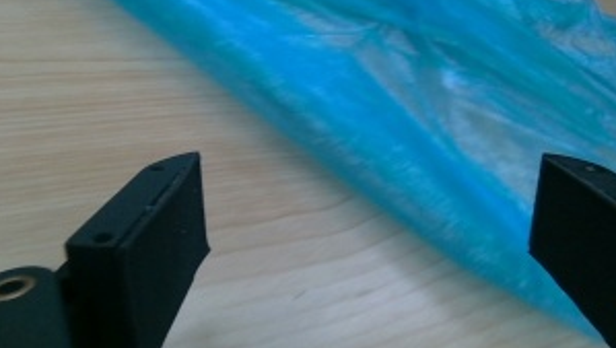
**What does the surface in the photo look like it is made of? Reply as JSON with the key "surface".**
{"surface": "light wood"}

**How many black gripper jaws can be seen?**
Two black gripper jaws can be seen.

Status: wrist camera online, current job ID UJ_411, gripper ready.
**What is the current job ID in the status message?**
The current job ID is UJ_411.

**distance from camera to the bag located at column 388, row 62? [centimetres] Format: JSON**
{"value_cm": 22.0}

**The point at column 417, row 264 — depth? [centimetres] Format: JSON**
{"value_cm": 15.3}

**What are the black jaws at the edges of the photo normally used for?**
They are normally used for gripping and holding objects.

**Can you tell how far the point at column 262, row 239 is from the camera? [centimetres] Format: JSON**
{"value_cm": 14.9}

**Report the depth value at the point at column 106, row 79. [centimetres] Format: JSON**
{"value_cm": 18.3}

